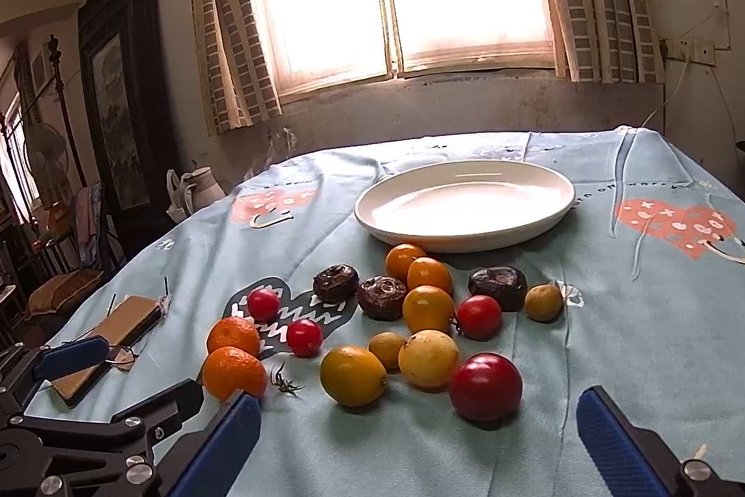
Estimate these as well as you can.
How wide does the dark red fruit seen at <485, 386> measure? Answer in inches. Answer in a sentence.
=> Width-wise, the dark red fruit seen at <485, 386> comes in at 1.6 in.
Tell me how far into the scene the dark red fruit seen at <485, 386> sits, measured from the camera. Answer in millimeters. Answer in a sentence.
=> From the lens, the dark red fruit seen at <485, 386> is about 193 mm away.
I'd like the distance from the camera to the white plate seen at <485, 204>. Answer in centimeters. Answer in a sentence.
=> Seen from the camera, the white plate seen at <485, 204> lies at a depth of 45.8 cm.
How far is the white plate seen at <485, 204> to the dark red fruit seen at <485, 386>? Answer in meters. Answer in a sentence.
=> The distance of the white plate seen at <485, 204> from the dark red fruit seen at <485, 386> is about 0.309 m.
